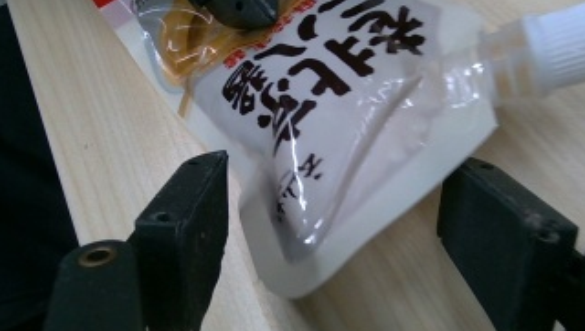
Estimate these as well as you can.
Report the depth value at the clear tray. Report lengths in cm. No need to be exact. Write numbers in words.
No clear tray in view.
what depth is the white screw cap at
Report lengths in cm. No need to be exact. Write numbers in words.
Nine centimetres.
Is point (381, 81) more distant from the camera than 5 centimetres? Yes or no?
Yes.
